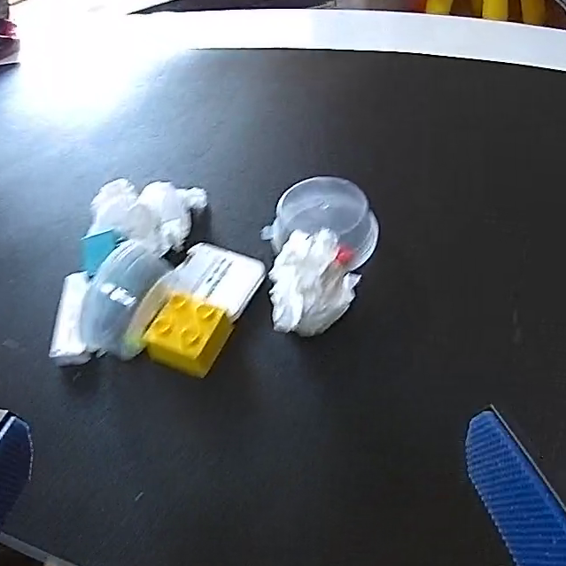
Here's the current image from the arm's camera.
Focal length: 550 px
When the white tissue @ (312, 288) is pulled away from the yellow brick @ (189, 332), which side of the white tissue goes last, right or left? Left.
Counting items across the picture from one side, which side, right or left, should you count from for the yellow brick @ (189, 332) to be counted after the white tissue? Right.
